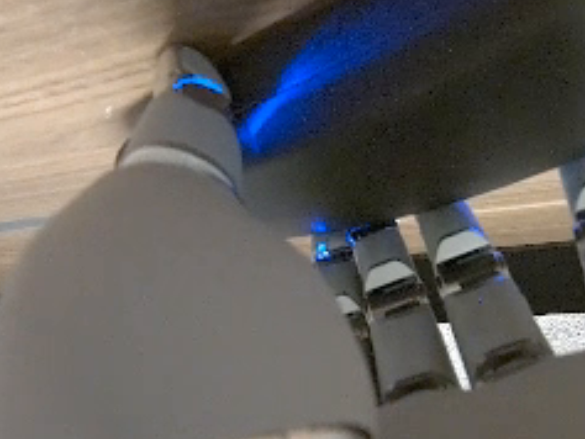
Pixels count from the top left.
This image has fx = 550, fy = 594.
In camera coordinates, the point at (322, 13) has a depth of 11.9 centimetres.
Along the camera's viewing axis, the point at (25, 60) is 14.2 centimetres out.
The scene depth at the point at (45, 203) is 26.5 centimetres.
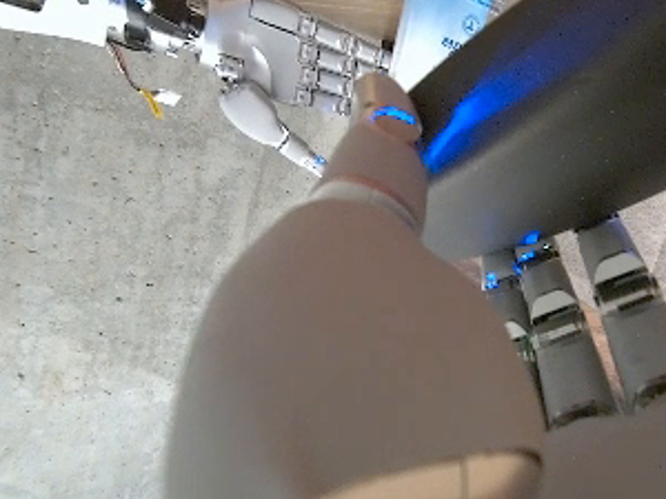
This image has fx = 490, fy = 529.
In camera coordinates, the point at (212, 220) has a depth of 109.6 centimetres.
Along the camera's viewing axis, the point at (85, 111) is 93.7 centimetres out.
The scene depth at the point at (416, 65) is 39.3 centimetres.
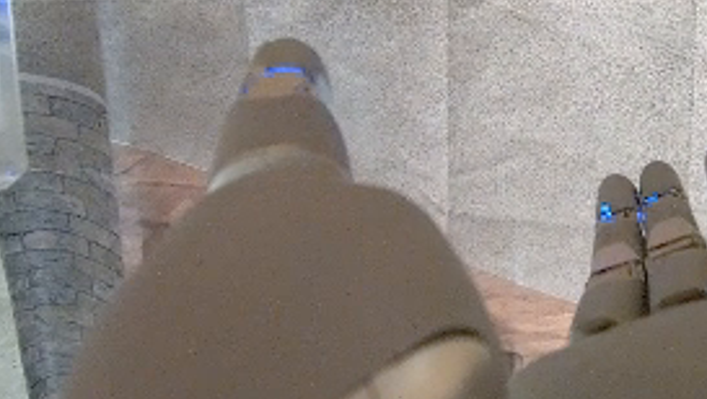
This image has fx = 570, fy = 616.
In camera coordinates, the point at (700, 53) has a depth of 37.0 centimetres.
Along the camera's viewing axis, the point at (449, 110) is 51.6 centimetres out.
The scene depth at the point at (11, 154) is 34.1 centimetres.
